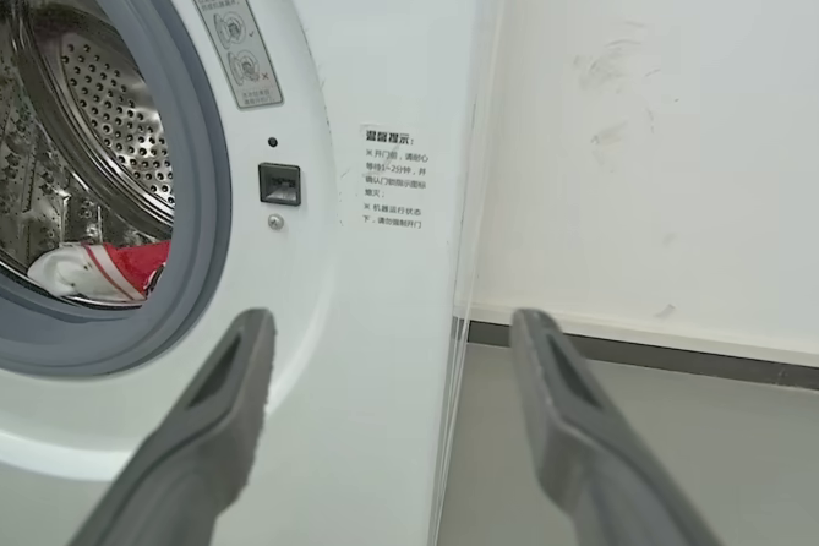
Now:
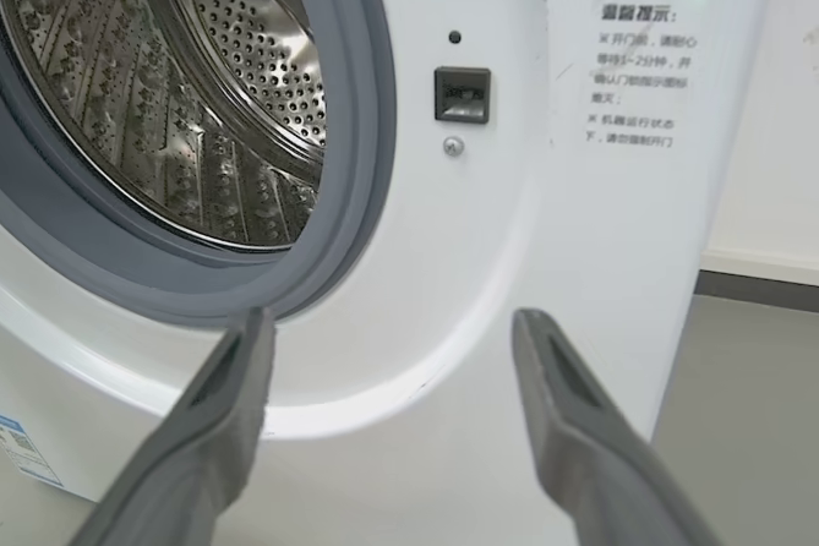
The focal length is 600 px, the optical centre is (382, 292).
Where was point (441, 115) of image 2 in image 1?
[265, 198]
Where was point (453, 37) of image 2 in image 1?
[271, 142]
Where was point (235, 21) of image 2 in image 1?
[106, 96]
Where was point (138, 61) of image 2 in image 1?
[6, 128]
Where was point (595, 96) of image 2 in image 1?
[367, 191]
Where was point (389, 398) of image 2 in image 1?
hidden
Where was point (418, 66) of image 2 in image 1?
[246, 161]
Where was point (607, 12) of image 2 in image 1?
[370, 136]
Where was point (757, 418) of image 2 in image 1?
hidden
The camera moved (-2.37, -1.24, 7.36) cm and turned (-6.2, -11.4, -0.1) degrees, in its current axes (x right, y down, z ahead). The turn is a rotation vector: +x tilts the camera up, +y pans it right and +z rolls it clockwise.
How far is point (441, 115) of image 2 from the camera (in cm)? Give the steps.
Match in image 1: (265, 198)
Lens distortion: small
Corrected for the turn = (265, 198) rotated by (6.2, 11.4, 0.1) degrees = (385, 132)
Parallax in x = 385 - 441 = -56 px
Pixels from centre = 385 - 382 = 3 px
Depth = (focal length * move right - pixels from centre * move ahead) / parallax = (600 * (-2.37) - 3 * 7.36) / (-56) = (-1422 - 22.08) / (-56) = -1444.08 / (-56) = 25.8 cm
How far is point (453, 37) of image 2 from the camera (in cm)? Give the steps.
Match in image 1: (271, 142)
Lens distortion: small
Corrected for the turn = (271, 142) rotated by (6.2, 11.4, 0.1) degrees = (390, 74)
Parallax in x = 390 - 453 = -63 px
Pixels from centre = 390 - 382 = 8 px
Depth = (focal length * move right - pixels from centre * move ahead) / parallax = (600 * (-2.37) - 8 * 7.36) / (-63) = (-1422 - 58.88) / (-63) = -1480.88 / (-63) = 23.5 cm
